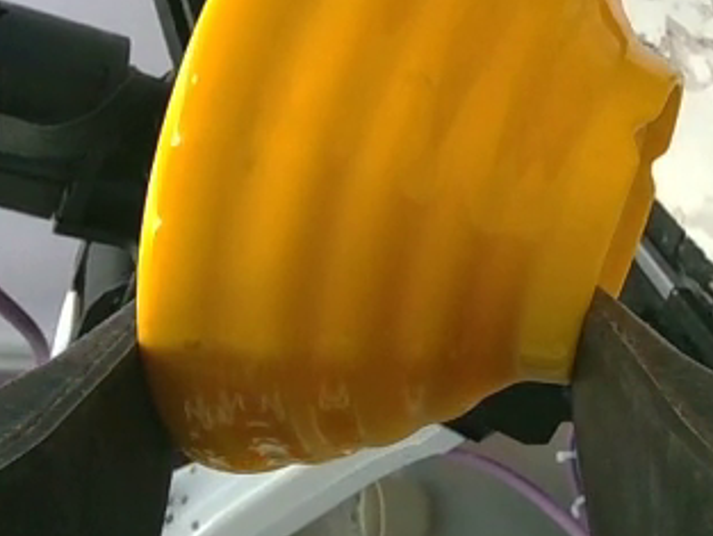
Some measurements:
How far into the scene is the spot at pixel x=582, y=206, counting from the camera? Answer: 121 mm
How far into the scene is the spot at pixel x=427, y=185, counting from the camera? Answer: 113 mm
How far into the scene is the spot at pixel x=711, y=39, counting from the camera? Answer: 457 mm
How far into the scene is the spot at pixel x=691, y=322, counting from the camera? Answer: 469 mm
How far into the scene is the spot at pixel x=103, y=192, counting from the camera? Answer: 313 mm
